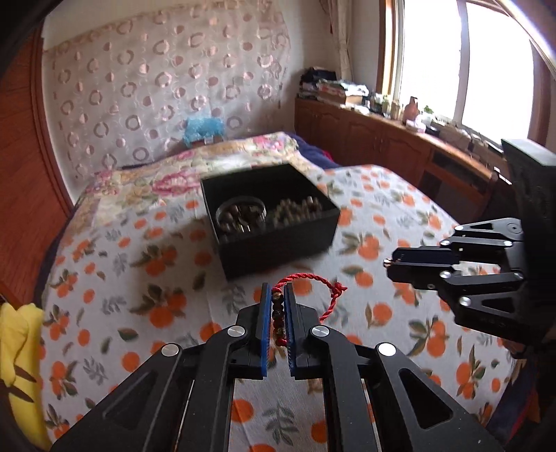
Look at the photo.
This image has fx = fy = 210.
[INFO] estimated width of the black box: 14 cm
[INFO] line length the orange-print cloth at (136,283) to the black box at (253,251): 14 cm
[INFO] distance from camera to the orange-print cloth: 20 cm
